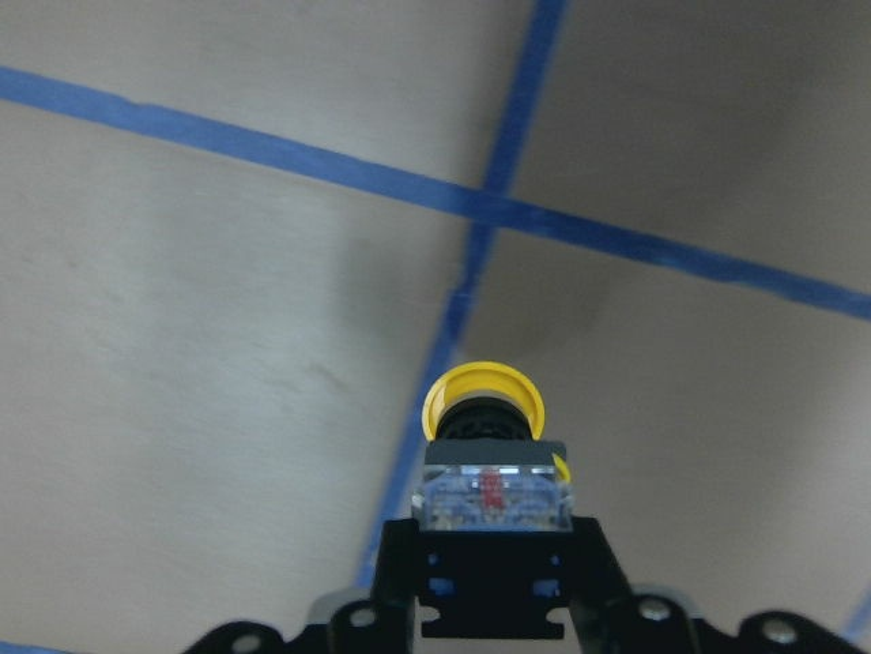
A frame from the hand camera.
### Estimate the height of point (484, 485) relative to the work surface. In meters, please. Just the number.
0.096

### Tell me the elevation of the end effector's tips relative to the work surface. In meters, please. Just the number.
0.089

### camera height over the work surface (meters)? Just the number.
0.215

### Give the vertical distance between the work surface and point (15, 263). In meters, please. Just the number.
0.000

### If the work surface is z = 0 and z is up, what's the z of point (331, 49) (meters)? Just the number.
0.000

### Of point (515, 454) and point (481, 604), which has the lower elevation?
point (515, 454)

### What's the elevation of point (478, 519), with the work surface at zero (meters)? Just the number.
0.105

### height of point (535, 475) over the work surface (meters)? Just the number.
0.094

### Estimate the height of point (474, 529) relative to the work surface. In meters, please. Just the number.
0.108

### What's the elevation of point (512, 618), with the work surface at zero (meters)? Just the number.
0.113

